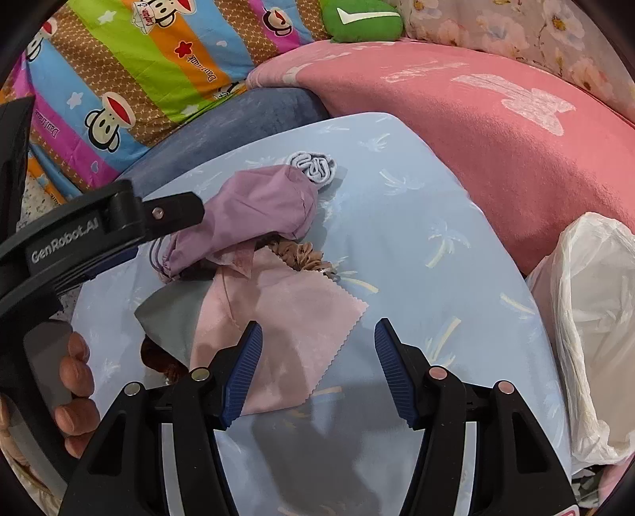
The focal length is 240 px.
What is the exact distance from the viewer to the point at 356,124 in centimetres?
32.8

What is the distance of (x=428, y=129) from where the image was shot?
0.320 meters

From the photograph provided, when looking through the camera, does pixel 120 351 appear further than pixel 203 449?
Yes

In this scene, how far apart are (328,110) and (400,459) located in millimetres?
704

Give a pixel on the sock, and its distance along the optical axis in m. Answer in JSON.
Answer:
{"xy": [313, 167], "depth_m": 0.215}

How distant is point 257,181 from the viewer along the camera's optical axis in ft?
0.503

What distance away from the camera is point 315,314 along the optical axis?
0.165 m

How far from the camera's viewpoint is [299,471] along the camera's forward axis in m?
0.116

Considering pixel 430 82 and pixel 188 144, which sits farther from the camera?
pixel 188 144

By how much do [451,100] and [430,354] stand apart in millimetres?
340

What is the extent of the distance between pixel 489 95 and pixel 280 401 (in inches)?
17.83

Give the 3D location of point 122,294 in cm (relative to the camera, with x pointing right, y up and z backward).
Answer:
(-27.2, -3.8, -25.9)

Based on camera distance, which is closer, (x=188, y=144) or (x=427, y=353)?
(x=427, y=353)

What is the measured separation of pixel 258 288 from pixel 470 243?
0.560 ft

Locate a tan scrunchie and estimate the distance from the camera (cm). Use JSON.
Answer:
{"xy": [301, 256], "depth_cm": 18.9}

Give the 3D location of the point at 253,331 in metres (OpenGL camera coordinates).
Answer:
(-0.031, -0.030, -0.110)

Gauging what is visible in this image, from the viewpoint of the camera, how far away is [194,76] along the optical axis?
1.940ft

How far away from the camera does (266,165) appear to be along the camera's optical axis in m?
0.315

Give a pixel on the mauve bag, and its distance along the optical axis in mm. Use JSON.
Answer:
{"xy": [254, 211], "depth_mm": 153}

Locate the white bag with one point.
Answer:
(594,317)

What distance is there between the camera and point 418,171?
23.7cm
